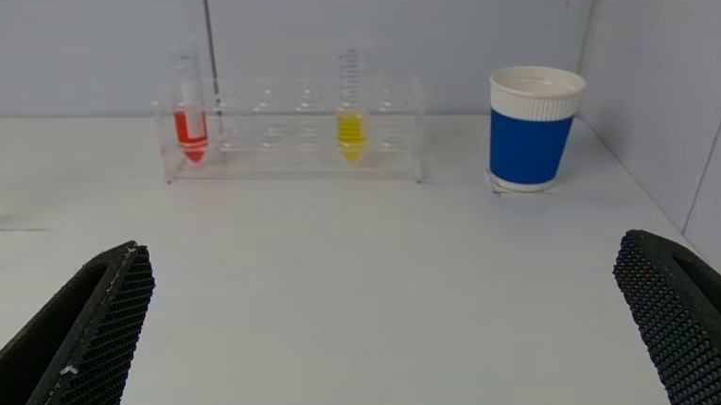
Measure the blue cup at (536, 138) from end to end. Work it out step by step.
Real size ~ 11.0 cm
Edges: (535, 190), (538, 67)
Size in the image = sqrt((538 - 535)**2 + (190 - 67)**2) = 123 px
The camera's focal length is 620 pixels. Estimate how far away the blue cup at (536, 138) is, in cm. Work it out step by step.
Depth = focal length * real size / size in the image = 620 * 11.0 / 123 = 55.4 cm
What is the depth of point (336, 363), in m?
0.363
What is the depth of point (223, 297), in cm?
41.8
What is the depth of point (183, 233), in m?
0.488
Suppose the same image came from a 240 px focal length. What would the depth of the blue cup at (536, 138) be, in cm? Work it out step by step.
Depth = focal length * real size / size in the image = 240 * 11.0 / 123 = 21.5 cm
